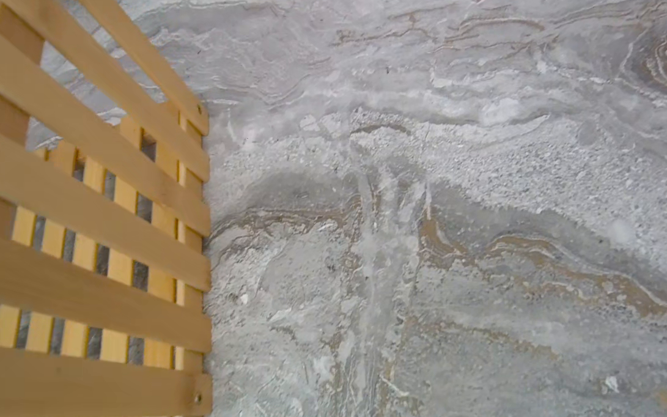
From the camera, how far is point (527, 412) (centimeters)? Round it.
About 19 cm.
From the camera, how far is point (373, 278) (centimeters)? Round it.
About 24 cm.
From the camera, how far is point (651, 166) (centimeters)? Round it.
About 22 cm.
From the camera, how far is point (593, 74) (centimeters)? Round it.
About 25 cm.
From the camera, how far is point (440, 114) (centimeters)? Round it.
About 27 cm.
